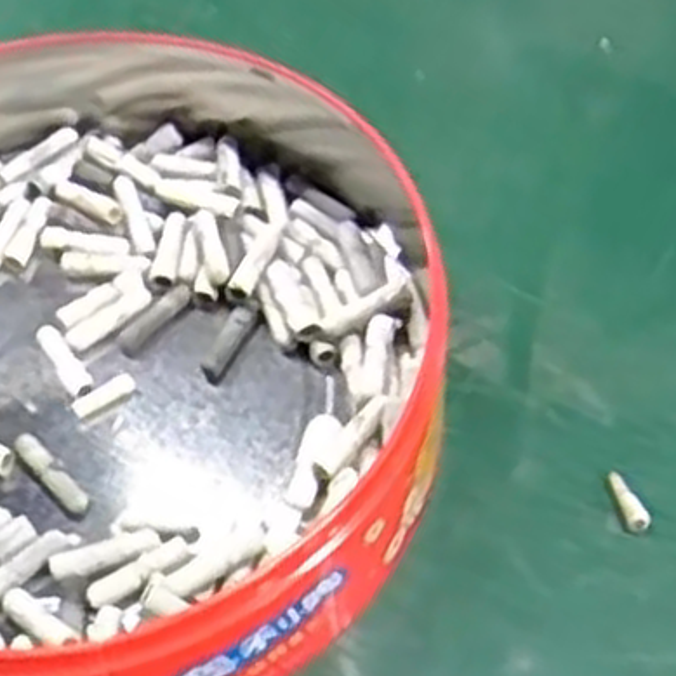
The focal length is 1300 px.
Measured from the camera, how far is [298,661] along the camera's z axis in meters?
0.385

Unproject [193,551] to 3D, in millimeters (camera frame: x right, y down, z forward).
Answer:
(-45, 66, 407)

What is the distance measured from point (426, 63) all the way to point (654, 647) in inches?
10.86

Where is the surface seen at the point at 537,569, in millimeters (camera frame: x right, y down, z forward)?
(61, 71, 412)

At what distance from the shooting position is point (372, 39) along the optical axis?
1.885 ft

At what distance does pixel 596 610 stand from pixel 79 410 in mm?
184

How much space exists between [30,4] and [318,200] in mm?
215

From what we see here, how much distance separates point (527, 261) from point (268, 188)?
10.3cm

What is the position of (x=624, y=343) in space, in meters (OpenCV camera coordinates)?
(0.101, 0.001, 0.465)

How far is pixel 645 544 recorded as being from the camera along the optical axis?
417 mm

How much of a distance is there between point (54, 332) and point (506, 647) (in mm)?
193

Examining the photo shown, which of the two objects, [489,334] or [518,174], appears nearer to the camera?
[489,334]

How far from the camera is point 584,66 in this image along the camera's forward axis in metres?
0.580

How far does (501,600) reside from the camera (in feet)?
1.329

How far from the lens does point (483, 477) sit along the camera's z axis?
43.6cm

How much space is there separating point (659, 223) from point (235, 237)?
0.163 m

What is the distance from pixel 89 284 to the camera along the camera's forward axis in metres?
0.489

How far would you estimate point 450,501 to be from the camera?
1.412 feet

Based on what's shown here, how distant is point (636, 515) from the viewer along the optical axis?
41.7 cm
